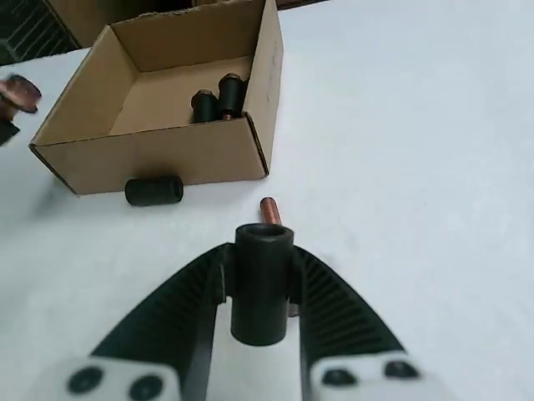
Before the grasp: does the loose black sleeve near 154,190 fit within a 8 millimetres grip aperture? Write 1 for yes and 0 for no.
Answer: 0
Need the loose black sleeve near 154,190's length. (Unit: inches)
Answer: About 1.5 inches.
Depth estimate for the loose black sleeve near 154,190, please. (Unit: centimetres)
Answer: That's 24.5 centimetres.
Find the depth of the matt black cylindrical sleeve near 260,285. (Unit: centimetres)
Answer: Roughly 12.4 centimetres.
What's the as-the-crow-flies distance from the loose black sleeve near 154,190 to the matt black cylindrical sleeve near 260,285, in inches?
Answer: I'd say 5.7 inches.
